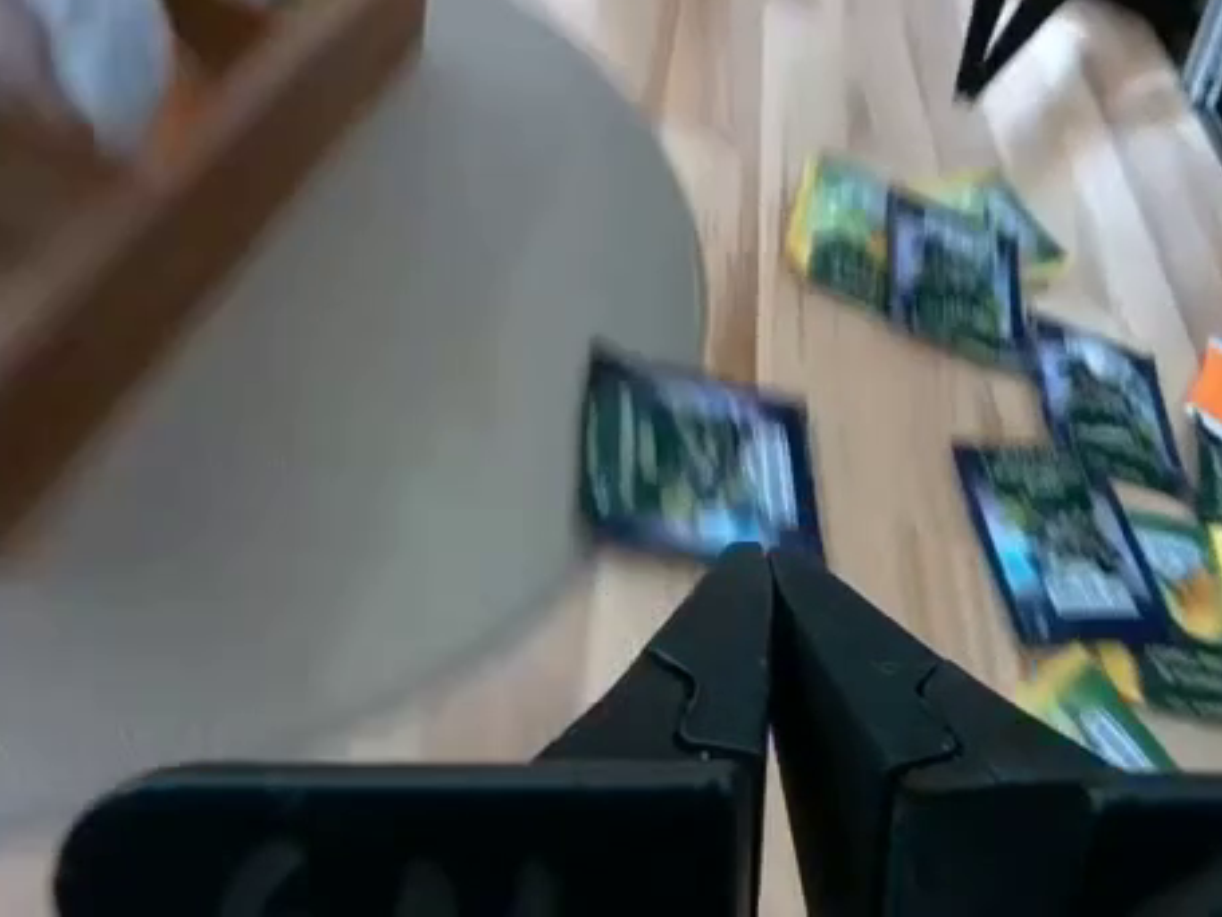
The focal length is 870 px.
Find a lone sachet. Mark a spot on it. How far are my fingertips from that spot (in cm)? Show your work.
Where the fingertips would meet: at (781, 595), depth ≈ 11.0 cm
Lone sachet: at (695, 462), depth ≈ 25.8 cm
Ahead = object depth - fingertip depth = 25.8 - 11.0 = 14.8 cm
Right of the fingertips ≈ -1.2 cm
Down from the fingertips ≈ -1.3 cm
Distance = sqrt(ahead^2 + right^2 + down^2) = sqrt(14.8^2 + (-1.2)^2 + (-1.3)^2) = 14.9 cm
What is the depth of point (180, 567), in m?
0.196
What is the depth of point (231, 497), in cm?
20.8
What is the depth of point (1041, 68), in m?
0.528
